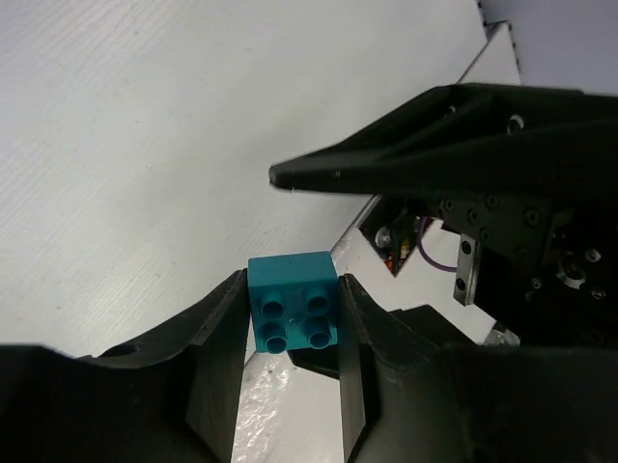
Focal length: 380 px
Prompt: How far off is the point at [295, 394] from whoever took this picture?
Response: approx. 47.5 cm

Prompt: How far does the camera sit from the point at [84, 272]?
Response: approx. 29.2 cm

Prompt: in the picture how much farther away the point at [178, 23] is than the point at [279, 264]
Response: approx. 14.7 cm

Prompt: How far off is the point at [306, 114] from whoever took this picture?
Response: approx. 38.0 cm

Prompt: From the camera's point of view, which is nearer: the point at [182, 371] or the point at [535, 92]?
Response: the point at [182, 371]

